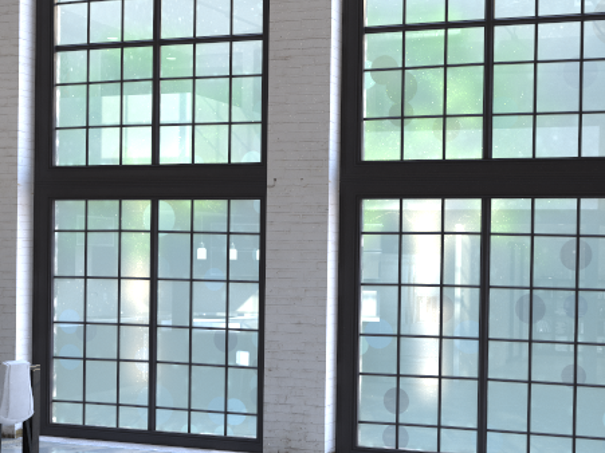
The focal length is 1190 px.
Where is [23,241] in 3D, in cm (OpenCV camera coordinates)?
(-257, 14, 1094)

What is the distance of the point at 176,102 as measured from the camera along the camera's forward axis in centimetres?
1066

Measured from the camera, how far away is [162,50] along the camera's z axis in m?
10.7

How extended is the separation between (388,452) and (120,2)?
4703mm

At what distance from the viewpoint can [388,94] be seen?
9.93 metres

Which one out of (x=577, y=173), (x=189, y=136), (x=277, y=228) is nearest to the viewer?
(x=577, y=173)

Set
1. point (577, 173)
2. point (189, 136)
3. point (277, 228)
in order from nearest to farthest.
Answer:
point (577, 173) → point (277, 228) → point (189, 136)

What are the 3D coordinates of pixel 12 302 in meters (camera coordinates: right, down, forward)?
(-2.65, 0.69, 10.85)

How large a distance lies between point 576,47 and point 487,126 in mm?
910

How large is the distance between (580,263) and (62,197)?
473 centimetres

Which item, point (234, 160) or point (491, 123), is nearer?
point (491, 123)

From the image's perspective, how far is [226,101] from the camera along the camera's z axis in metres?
10.5

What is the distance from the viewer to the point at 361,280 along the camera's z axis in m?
9.97

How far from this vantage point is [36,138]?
437 inches

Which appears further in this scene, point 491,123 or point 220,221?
point 220,221

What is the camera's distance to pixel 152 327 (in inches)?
419

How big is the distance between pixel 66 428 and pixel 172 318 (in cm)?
149

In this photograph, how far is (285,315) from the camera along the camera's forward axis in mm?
9869

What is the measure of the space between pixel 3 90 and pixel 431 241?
13.8 feet

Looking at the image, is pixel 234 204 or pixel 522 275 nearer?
pixel 522 275

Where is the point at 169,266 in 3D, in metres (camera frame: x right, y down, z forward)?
(-1.19, 0.36, 10.63)

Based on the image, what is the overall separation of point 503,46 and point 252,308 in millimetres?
3058

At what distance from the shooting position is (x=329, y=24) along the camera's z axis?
32.1 ft
